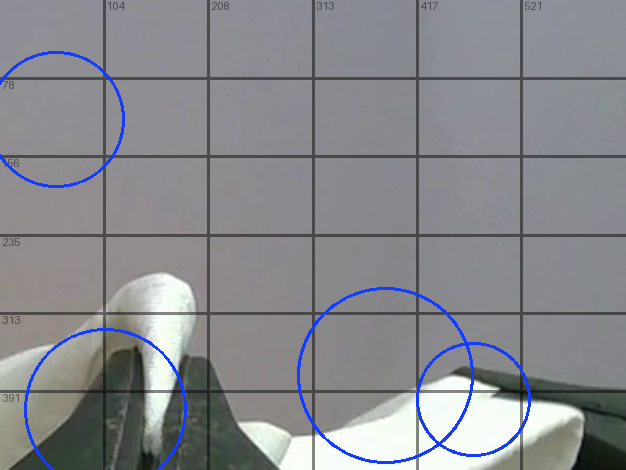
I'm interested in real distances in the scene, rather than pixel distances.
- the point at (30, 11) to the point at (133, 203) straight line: 0.198 m.
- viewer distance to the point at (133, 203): 0.766 m.
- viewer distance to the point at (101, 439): 0.096 m.
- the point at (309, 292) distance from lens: 0.756 m.
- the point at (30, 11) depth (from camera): 0.743 m.
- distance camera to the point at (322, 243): 0.743 m.
